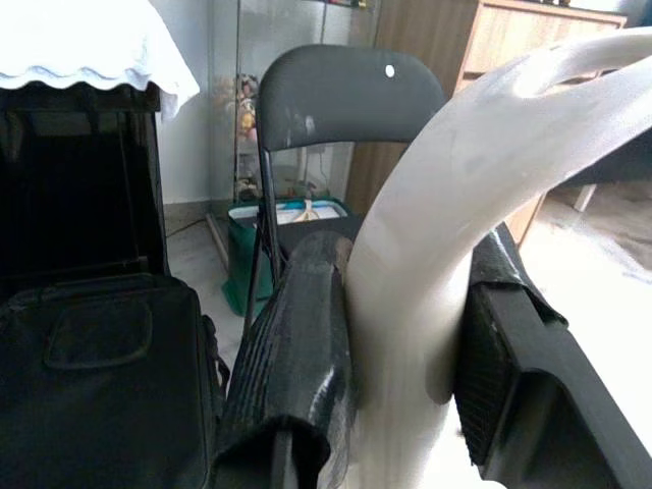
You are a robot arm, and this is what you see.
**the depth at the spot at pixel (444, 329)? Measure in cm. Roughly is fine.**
From where the picture was taken, the spot at pixel (444, 329) is about 6 cm away.

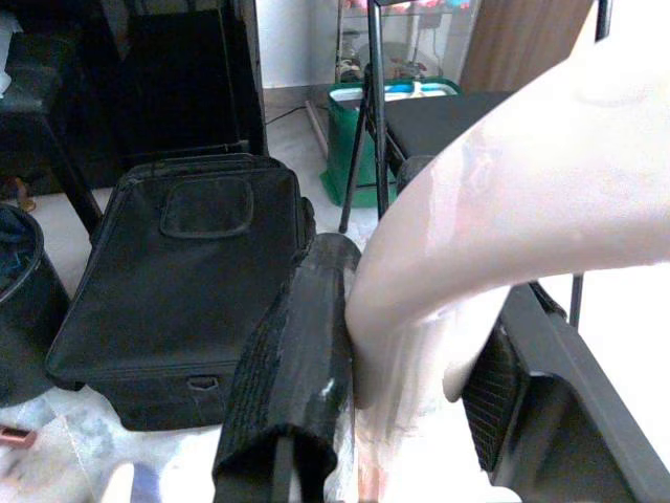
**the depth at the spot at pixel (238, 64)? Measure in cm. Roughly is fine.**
From where the picture was taken, the spot at pixel (238, 64) is about 86 cm away.

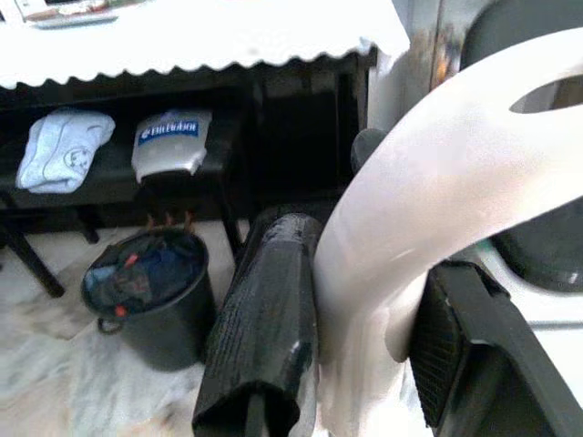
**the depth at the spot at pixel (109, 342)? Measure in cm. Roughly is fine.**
From where the picture was taken, the spot at pixel (109, 342) is about 101 cm away.

